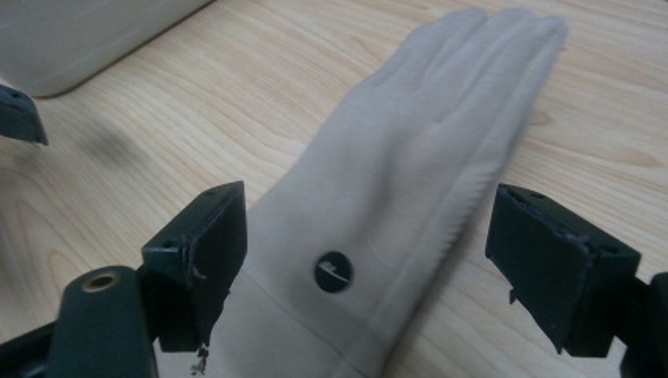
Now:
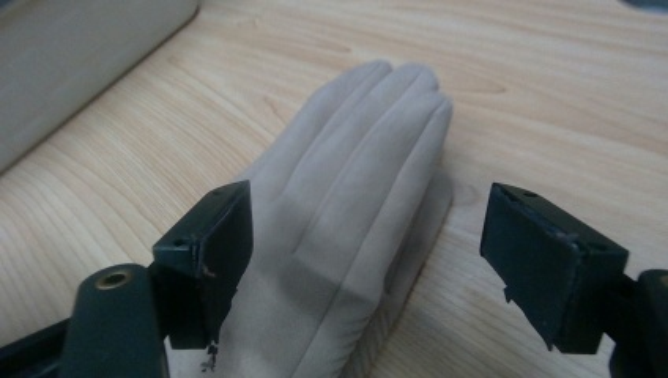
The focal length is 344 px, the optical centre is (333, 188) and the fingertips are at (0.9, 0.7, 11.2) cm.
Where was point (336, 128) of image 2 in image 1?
[441, 64]
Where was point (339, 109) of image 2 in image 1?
[441, 50]
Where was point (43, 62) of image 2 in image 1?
out of view
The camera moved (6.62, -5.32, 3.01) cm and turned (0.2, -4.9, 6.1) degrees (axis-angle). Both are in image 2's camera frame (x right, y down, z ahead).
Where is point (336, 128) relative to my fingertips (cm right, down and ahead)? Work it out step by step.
In image 1: (441, 64)
Lens distortion: small
Corrected for the turn = (441, 64) rotated by (-0.2, 4.9, -6.1) degrees = (460, 49)
Shift in x = 460 − 336 = 124 px
Pixels from centre = 460 − 333 = 127 px
Depth = (focal length × move right − pixels from centre × move ahead) / shift = (344 × 6.62 − 127 × 3.01) / 124 = (2277.28 − 382.27) / 124 = 1895.01 / 124 = 15.3 cm
Right of the camera = (x − centre x) × depth / focal length = (336 − 333) × 15.3 / 344 = 0.1 cm
Down from the camera = (y − centre y) × depth / focal length = (128 − 188) × 15.3 / 344 = -2.7 cm
From the fingertips = (right, down, depth) − fingertips = (0.1, -2.7, 15.3) − (0.9, 0.7, 11.2) = (-0.8, -3.4, 4.1) cm
Is that point where the fingertips would close? no
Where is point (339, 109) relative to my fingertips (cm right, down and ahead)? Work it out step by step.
In image 1: (441, 50)
Lens distortion: small
Corrected for the turn = (441, 50) rotated by (-0.2, 4.9, -6.1) degrees = (458, 35)
Shift in x = 458 − 339 = 119 px
Pixels from centre = 458 − 333 = 125 px
Depth = (focal length × move right − pixels from centre × move ahead) / shift = (344 × 6.62 − 125 × 3.01) / 119 = (2277.28 − 376.25) / 119 = 1901.03 / 119 = 16.0 cm
Right of the camera = (x − centre x) × depth / focal length = (339 − 333) × 16.0 / 344 = 0.3 cm
Down from the camera = (y − centre y) × depth / focal length = (109 − 188) × 16.0 / 344 = -3.7 cm
From the fingertips = (right, down, depth) − fingertips = (0.3, -3.7, 16.0) − (0.9, 0.7, 11.2) = (-0.6, -4.4, 4.8) cm
Is that point where the fingertips would close? no
